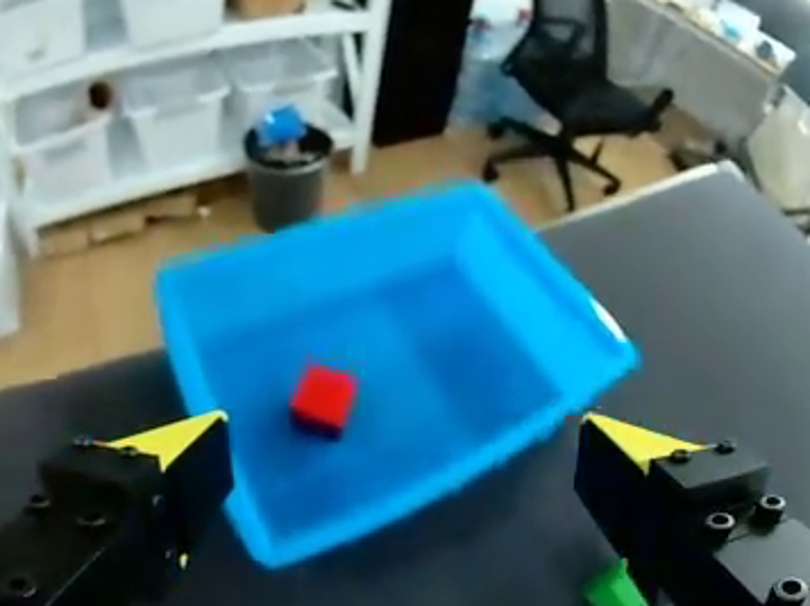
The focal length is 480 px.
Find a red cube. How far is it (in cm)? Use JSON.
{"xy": [321, 398], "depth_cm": 24.4}
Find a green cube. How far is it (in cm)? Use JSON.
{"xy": [616, 598], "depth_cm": 18.4}
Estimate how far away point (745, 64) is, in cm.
168.5
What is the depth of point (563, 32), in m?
1.348
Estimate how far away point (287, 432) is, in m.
0.258
